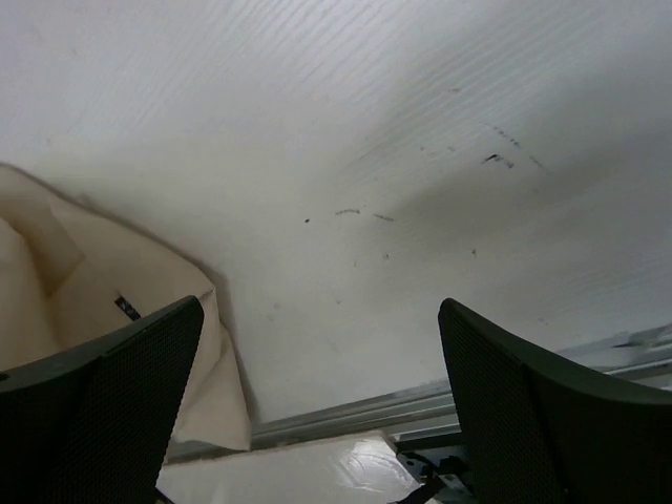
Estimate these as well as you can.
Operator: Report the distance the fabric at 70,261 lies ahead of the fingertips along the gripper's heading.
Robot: 11.9 cm
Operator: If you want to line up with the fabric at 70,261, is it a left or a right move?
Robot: Left
